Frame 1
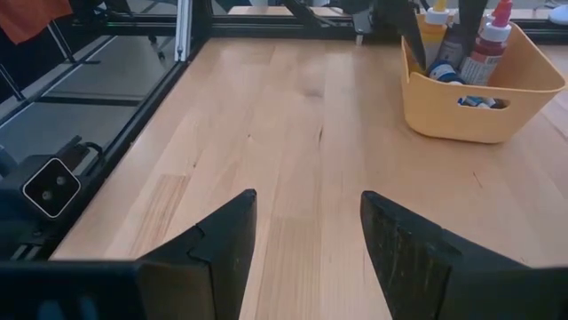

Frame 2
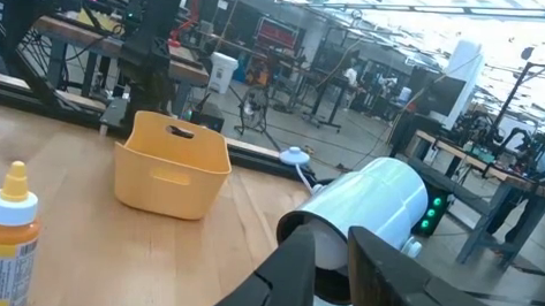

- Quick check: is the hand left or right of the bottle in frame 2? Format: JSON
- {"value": "right"}
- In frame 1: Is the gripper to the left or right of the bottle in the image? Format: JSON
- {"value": "left"}
